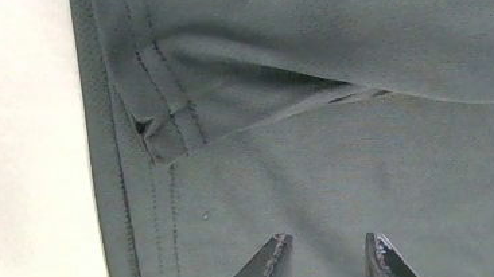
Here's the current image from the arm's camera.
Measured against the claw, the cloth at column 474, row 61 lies right.
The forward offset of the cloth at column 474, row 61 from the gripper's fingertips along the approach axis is 0.08 m.
